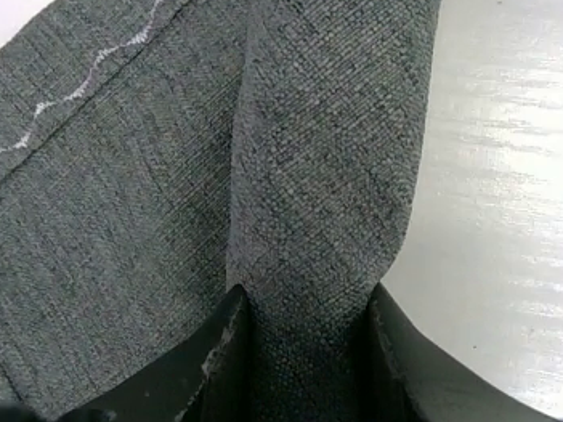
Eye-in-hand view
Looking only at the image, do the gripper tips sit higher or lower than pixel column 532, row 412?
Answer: In the image, the gripper tips appear higher than pixel column 532, row 412.
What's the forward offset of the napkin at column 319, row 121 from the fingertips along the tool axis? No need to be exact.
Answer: Around 1cm to go.
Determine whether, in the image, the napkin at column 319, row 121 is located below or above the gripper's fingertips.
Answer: The napkin at column 319, row 121 appears above the gripper's fingertips in the image.
